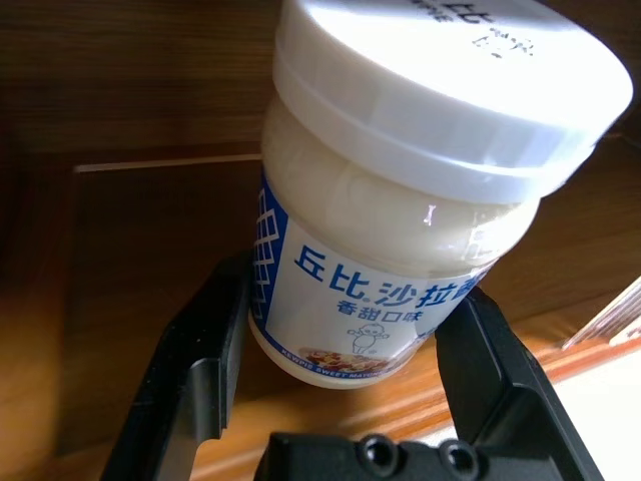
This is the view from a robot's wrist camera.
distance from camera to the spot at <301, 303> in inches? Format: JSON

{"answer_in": 3.1}

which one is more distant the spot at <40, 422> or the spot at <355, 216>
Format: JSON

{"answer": "spot at <40, 422>"}

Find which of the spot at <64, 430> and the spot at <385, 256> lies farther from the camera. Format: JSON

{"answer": "spot at <64, 430>"}

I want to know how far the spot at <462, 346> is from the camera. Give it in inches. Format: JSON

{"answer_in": 3.4}

